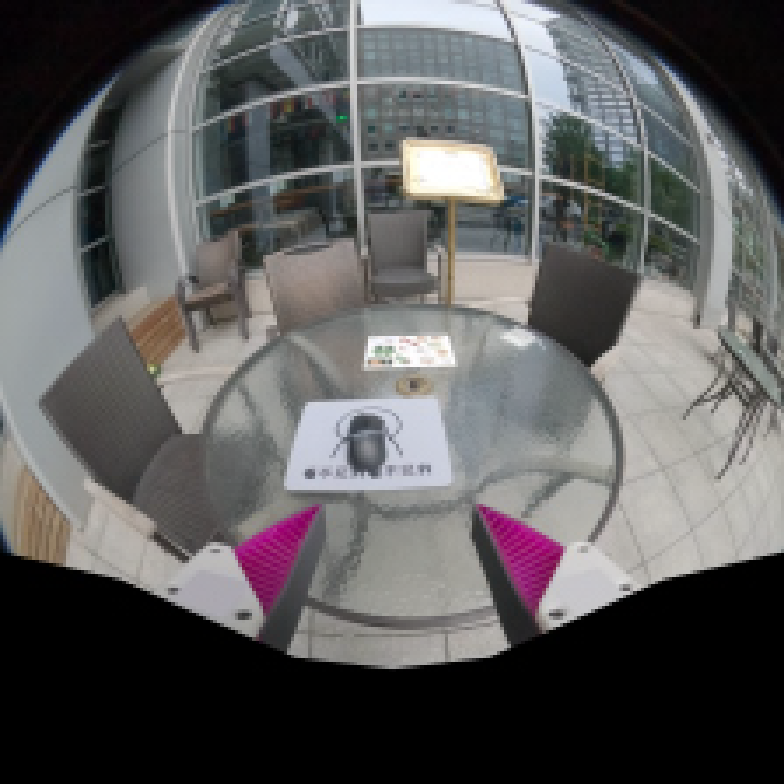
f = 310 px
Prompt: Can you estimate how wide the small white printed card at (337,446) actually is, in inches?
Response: Approx. 10.4 in

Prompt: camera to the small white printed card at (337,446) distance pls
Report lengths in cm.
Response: Approx. 51.9 cm

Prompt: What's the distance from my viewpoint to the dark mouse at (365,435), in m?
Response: Approx. 0.484 m

